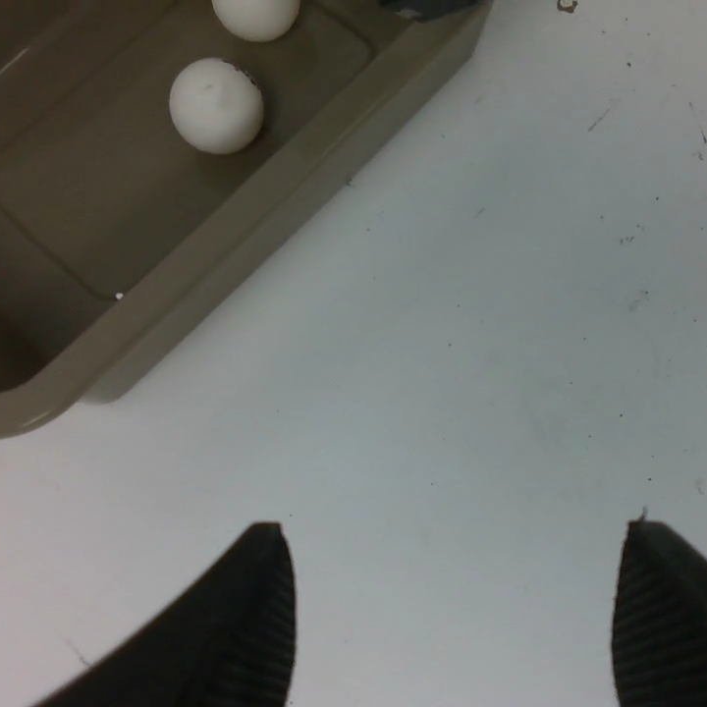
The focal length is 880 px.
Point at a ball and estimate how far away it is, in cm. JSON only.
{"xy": [215, 94], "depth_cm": 37.9}
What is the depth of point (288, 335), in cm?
38.7
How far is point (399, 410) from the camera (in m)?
0.374
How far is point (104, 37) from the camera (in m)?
0.441
